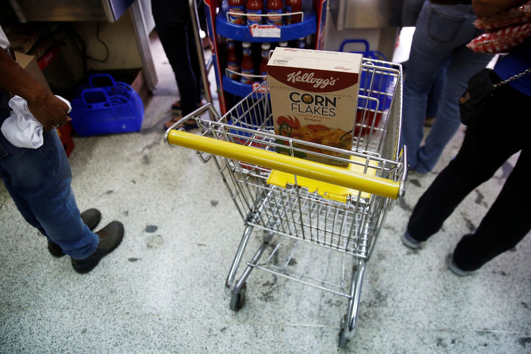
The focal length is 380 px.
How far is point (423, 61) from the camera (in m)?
1.493
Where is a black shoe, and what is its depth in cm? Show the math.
Location: (88, 221)
Opposite edges: (50, 254), (99, 210)
Size in pixels = √((99 − 50)² + (254 − 210)²) = 66 px
Actual size ≈ 27.4 cm
Depth = focal length × actual size / size in pixels = 380 × 27.4 / 66 = 157.8 cm
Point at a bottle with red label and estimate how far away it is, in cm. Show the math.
Location: (247, 64)
Opposite edges: (247, 42), (248, 84)
Size in pixels = √((248 − 247)² + (84 − 42)²) = 42 px
Actual size ≈ 17.6 cm
Depth = focal length × actual size / size in pixels = 380 × 17.6 / 42 = 159.2 cm
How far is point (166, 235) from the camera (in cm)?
157.6
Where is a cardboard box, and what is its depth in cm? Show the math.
Location: (314, 97)
Opposite edges: (304, 50), (327, 163)
Size in pixels = √((327 − 304)² + (163 − 50)²) = 115 px
Actual size ≈ 28.8 cm
Depth = focal length × actual size / size in pixels = 380 × 28.8 / 115 = 95.2 cm
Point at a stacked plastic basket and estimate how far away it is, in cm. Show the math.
Location: (106, 107)
Opposite edges: (72, 107), (143, 107)
Size in pixels = 143 − 72 = 71 px
Actual size ≈ 37.9 cm
Depth = focal length × actual size / size in pixels = 380 × 37.9 / 71 = 202.8 cm
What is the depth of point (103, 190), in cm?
176.7
